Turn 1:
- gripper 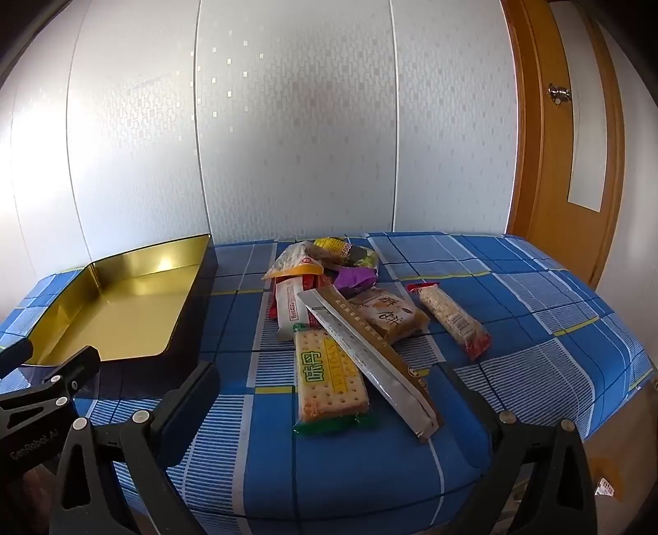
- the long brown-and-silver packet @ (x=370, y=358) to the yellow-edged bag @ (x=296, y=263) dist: 14.9 centimetres
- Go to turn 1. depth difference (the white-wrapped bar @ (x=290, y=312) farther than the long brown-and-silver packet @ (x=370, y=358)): 6.4 centimetres
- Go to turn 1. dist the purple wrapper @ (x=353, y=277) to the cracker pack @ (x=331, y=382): 13.7 centimetres
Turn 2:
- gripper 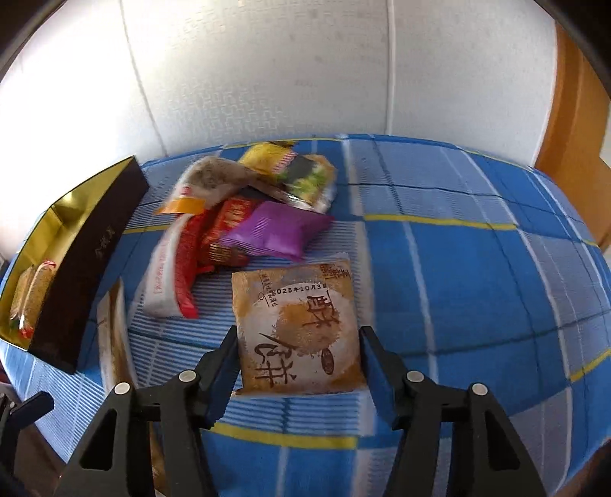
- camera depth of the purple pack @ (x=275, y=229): 13.4 centimetres
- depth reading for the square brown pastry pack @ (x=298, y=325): 10.4 centimetres
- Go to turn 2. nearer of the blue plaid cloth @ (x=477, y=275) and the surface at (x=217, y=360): The surface at (x=217, y=360)
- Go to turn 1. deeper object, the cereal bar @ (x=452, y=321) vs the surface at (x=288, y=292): The surface at (x=288, y=292)
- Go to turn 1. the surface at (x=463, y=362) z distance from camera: 21.1 centimetres
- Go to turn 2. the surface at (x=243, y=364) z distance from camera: 9.8 centimetres
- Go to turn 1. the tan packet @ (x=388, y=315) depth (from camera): 24.1 centimetres
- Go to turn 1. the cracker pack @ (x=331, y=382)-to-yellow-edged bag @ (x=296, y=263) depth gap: 11.2 centimetres
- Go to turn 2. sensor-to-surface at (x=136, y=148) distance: 32.4 centimetres
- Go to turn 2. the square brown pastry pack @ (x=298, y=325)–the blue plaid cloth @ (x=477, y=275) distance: 12.2 centimetres
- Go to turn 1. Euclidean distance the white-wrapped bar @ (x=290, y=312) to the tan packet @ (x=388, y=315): 10.0 centimetres
